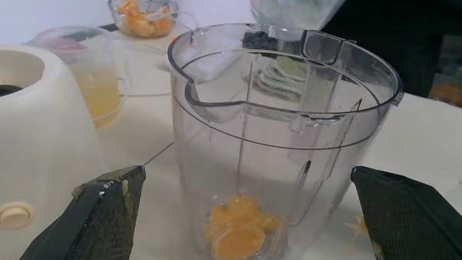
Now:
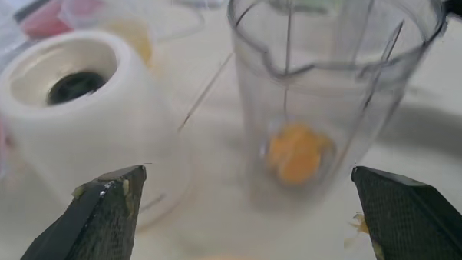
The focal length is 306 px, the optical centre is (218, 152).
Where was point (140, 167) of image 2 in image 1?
on the gripper
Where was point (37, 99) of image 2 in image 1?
out of view
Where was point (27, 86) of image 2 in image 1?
out of view
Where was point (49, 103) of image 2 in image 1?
out of view
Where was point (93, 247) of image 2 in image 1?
on the gripper
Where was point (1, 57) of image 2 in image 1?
out of view
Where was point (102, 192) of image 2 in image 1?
on the gripper
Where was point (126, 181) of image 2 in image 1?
on the gripper
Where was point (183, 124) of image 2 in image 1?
hidden
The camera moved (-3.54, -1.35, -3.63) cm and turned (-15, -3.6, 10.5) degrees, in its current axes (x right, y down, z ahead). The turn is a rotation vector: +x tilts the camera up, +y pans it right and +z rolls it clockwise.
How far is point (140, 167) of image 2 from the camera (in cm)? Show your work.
Same point in image 1: it moves with the camera, so can't triangulate
Estimated depth: about 10.0 cm
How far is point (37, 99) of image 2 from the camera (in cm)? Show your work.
Same point in image 1: out of view, so can't triangulate
Estimated depth: about 22.6 cm
